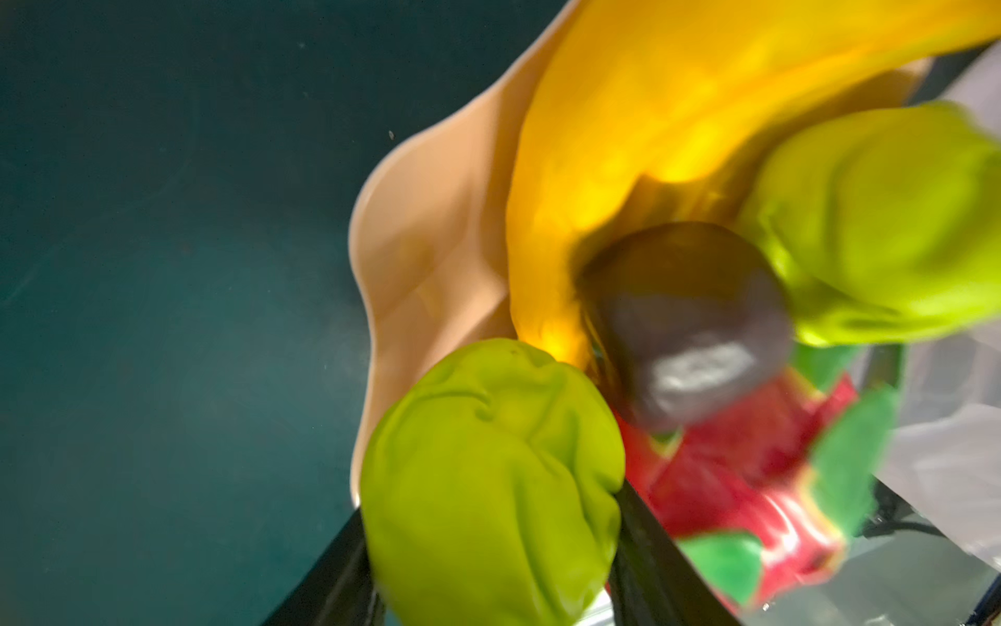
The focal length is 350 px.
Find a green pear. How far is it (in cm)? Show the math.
Location: (488, 433)
Endpoints: (360, 482), (622, 482)
Apparent size = 622 − 360 = 262 px
Real size ≈ 5.5 cm
Distance = focal length × real size ÷ apparent size = 350 × 5.5 ÷ 262 = 7.3 cm
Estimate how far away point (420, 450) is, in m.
0.070
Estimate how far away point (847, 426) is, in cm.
11.4
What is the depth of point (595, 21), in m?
0.068
